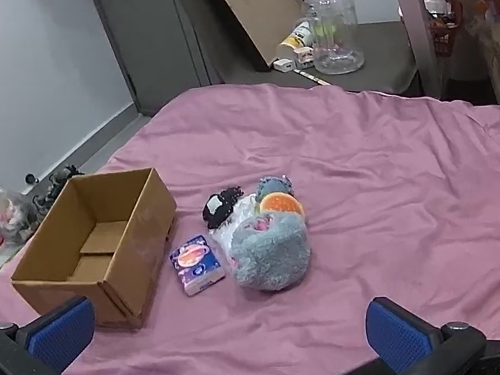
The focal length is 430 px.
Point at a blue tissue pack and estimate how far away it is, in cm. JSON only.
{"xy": [196, 264], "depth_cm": 49.3}
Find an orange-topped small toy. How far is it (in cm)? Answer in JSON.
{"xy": [280, 201], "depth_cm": 49.7}
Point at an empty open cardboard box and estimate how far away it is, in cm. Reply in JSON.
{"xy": [103, 245], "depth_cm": 59.0}
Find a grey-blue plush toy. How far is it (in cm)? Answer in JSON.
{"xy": [272, 257], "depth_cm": 42.0}
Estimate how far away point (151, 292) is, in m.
0.502
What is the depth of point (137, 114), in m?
1.944
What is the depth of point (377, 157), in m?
0.566
